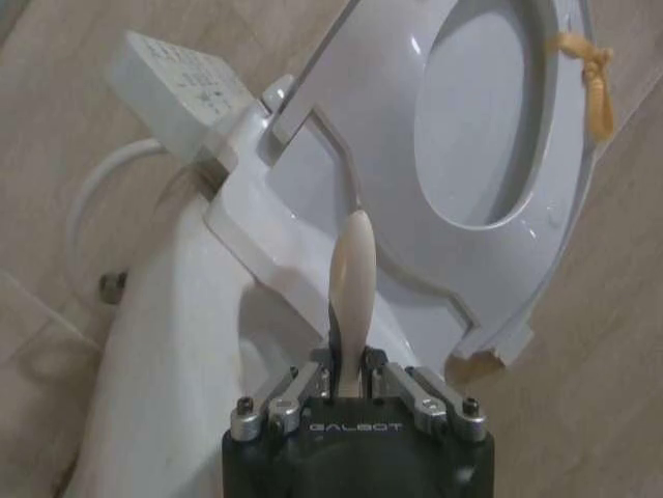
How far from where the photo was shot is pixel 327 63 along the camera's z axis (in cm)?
38.1

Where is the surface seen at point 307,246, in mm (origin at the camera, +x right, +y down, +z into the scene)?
(-33, -8, 425)

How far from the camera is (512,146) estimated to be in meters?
0.523

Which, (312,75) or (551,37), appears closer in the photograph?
(312,75)

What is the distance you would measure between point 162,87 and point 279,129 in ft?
0.678

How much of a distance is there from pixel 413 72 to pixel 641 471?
1.908 feet

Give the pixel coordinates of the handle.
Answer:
[350,272]

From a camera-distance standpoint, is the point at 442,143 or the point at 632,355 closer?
the point at 442,143

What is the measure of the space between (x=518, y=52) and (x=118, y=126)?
2.229ft

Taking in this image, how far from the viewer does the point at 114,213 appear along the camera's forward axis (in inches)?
26.48

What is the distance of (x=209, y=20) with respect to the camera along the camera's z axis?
0.590 metres

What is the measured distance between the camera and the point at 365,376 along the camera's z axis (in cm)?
17.5

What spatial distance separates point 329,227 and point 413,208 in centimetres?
11.1

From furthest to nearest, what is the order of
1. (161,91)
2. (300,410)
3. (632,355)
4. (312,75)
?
1. (632,355)
2. (312,75)
3. (161,91)
4. (300,410)

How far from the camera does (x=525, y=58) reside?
20.50 inches

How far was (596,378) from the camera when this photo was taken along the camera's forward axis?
63.4 centimetres

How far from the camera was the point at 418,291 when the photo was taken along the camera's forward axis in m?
0.485

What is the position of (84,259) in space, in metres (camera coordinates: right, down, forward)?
(-0.504, 0.006, 0.678)
